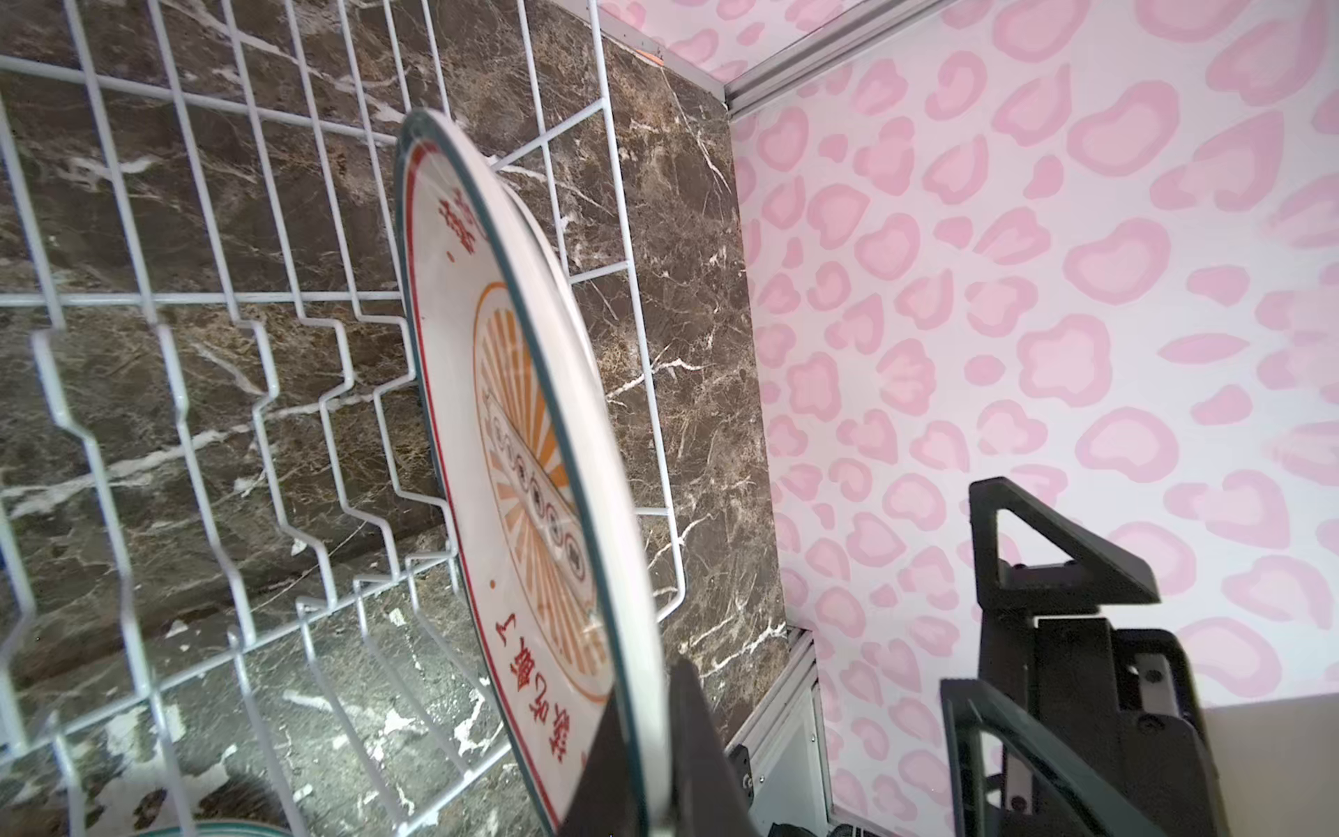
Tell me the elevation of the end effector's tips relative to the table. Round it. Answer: Roughly 24 centimetres.
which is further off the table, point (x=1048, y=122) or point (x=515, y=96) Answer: Point (x=1048, y=122).
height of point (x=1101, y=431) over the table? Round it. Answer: Roughly 33 centimetres.
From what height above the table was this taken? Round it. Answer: Roughly 31 centimetres.
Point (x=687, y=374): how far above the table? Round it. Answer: Roughly 0 centimetres.
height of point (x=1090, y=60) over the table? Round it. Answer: Roughly 34 centimetres.
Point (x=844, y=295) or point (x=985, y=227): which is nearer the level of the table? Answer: Point (x=844, y=295).
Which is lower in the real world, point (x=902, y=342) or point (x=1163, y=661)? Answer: Point (x=902, y=342).
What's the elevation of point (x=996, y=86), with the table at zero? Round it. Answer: Roughly 27 centimetres.
